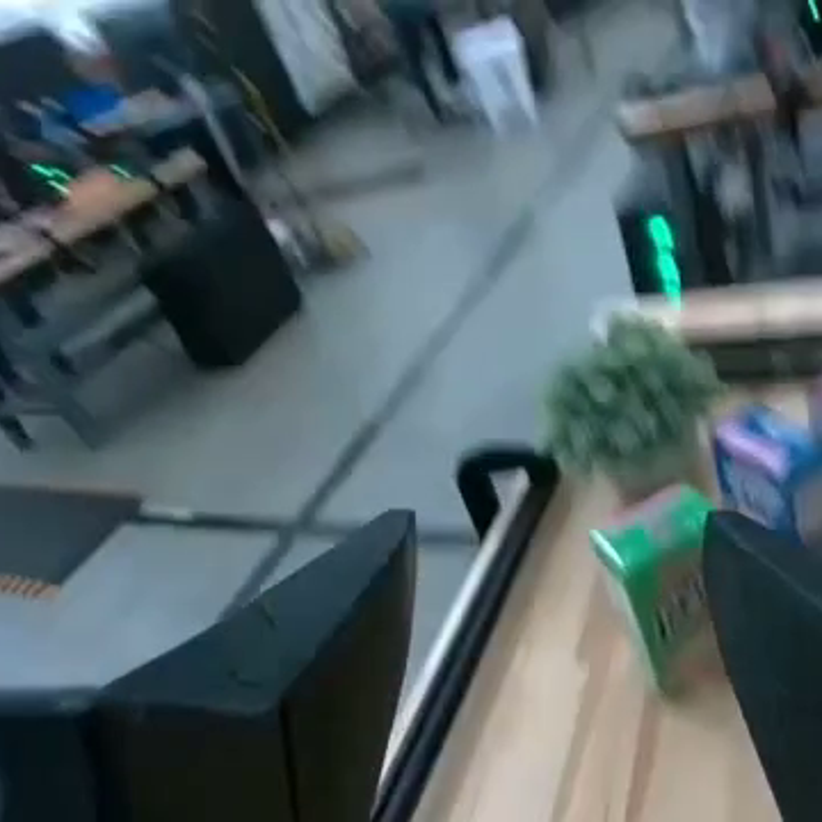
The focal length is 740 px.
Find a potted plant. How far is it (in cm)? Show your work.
Pixel: (626, 403)
Edges: (600, 470), (669, 333)
Size in the image = √((669 − 600)² + (470 − 333)²) = 153 px
Real size ≈ 12.1 cm
Depth = focal length × real size / size in the image = 740 × 12.1 / 153 = 58.5 cm
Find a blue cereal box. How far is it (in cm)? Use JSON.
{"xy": [779, 466], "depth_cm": 43.8}
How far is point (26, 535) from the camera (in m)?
2.644
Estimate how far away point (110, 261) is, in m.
3.615
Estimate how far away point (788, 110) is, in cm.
148.8
